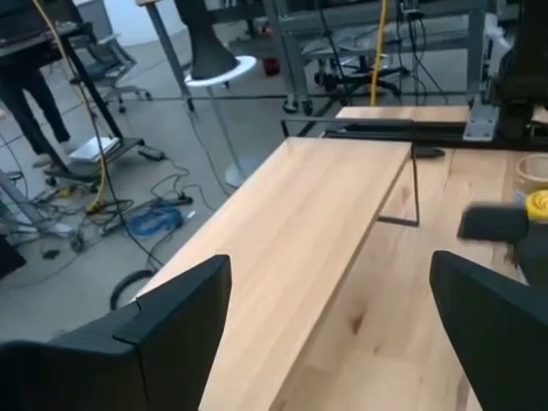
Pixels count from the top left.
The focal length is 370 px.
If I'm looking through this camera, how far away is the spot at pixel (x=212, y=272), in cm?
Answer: 9 cm.
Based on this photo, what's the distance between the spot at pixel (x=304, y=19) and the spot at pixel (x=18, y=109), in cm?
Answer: 190 cm.
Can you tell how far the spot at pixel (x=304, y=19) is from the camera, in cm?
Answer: 244 cm.
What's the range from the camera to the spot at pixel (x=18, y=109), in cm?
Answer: 241 cm.
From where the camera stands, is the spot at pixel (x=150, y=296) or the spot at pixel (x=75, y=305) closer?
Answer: The spot at pixel (x=150, y=296).
